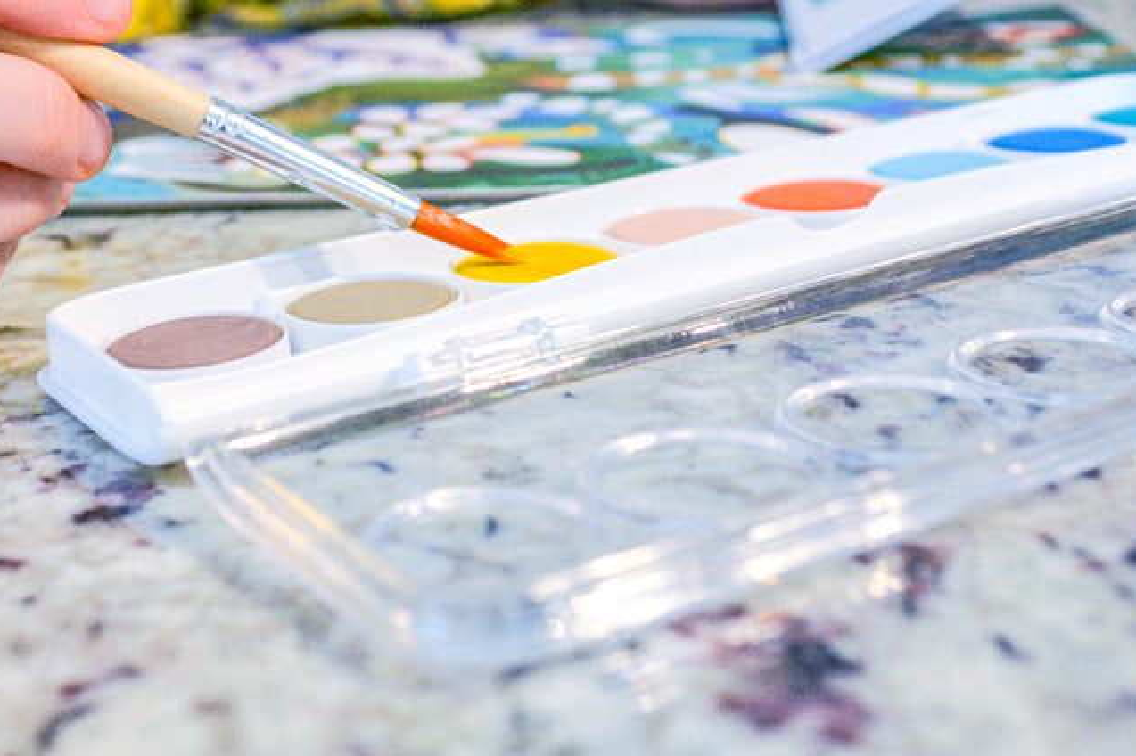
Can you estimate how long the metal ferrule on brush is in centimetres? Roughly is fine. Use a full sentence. The actual length of the metal ferrule on brush is close to 3 cm.
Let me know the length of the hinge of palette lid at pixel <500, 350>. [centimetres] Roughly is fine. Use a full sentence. The physical length of the hinge of palette lid at pixel <500, 350> comes to roughly 2 cm.
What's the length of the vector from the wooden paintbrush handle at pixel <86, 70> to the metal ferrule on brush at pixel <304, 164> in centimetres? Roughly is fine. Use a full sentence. Measured in 3D, the distance from the wooden paintbrush handle at pixel <86, 70> to the metal ferrule on brush at pixel <304, 164> is 3 cm.
